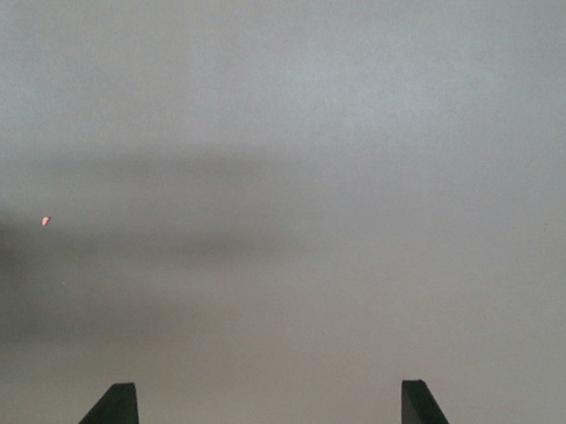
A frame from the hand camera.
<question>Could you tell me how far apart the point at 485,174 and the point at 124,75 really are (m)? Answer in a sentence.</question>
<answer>A string stretched from the point at 485,174 to the point at 124,75 would measure 0.464 m.</answer>
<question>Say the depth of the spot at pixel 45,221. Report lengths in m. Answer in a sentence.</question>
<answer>The distance between the lens and the spot at pixel 45,221 is 0.586 m.</answer>
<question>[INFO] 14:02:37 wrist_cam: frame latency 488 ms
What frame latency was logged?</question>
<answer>The logged frame latency was 488 ms.</answer>
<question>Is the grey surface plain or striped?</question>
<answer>Plain</answer>
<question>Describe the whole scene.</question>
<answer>A mostly bare, plain grey surface fills the view, with soft shadows on the left. A tiny reddish-pink speck lies on the left side, and two dark gripper tips poke in at the bottom edge.</answer>
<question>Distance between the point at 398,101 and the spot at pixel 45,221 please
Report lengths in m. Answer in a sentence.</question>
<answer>A straight line from the point at 398,101 to the spot at pixel 45,221 would be 0.473 m long.</answer>
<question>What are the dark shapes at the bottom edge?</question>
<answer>The gripper's finger tips</answer>
